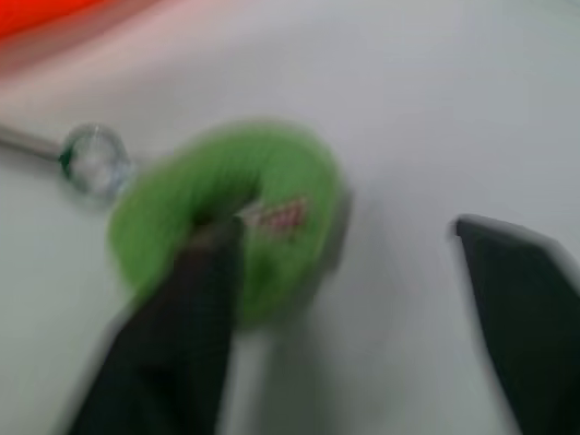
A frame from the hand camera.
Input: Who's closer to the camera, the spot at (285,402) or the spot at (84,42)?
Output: the spot at (285,402)
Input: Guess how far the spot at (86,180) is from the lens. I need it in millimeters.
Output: 138 millimeters
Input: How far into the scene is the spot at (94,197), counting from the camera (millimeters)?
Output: 136 millimeters
